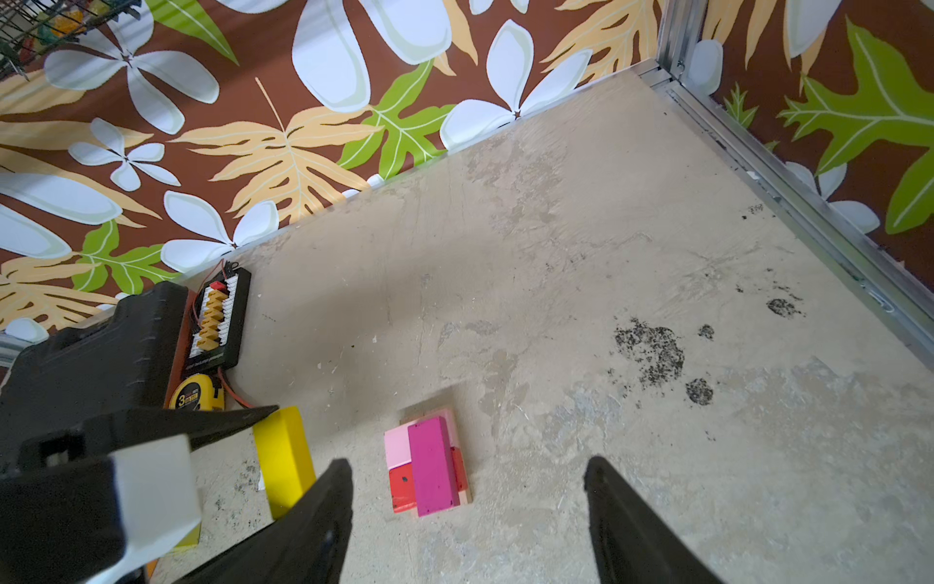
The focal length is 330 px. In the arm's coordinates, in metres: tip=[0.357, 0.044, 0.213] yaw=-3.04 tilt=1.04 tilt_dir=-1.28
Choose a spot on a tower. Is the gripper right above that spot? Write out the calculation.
Tower: pixel (429, 465)
Going straight down, the gripper lands at: (542, 493)
Offset right in the picture ≈ -0.078 m
Offset up in the picture ≈ 0.018 m
Picture right, in the arm's axes = (cos(yaw), sin(yaw)) = (cos(-3.04), sin(-3.04)) = (-0.995, -0.101)
Picture up, in the arm's axes = (-sin(yaw), cos(yaw)) = (0.101, -0.995)
Move = offset right × picture right + offset up × picture up = -0.078 × (-0.995, -0.101) + 0.018 × (0.101, -0.995) = (0.079, -0.010) m
Goal = tip + move = (0.357, 0.044) + (0.079, -0.010) = (0.436, 0.034) m
Distance to move = √(0.079² + (-0.010)²) = 0.080 m
Lined up (within 0.02 m)? 0.080 ≥ 0.02, so no
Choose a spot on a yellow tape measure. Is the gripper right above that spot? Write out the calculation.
Yellow tape measure: pixel (195, 397)
Going straight down, the gripper lands at: (542, 493)
Offset right in the picture ≈ -0.377 m
Offset up in the picture ≈ 0.096 m
Picture right, in the arm's axes = (cos(yaw), sin(yaw)) = (cos(-3.04), sin(-3.04)) = (-0.995, -0.101)
Picture up, in the arm's axes = (-sin(yaw), cos(yaw)) = (0.101, -0.995)
Move = offset right × picture right + offset up × picture up = -0.377 × (-0.995, -0.101) + 0.096 × (0.101, -0.995) = (0.385, -0.057) m
Goal = tip + move = (0.357, 0.044) + (0.385, -0.057) = (0.742, -0.013) m
Distance to move = √(0.385² + (-0.057)²) = 0.389 m
Lined up (within 0.02 m)? 0.389 ≥ 0.02, so no
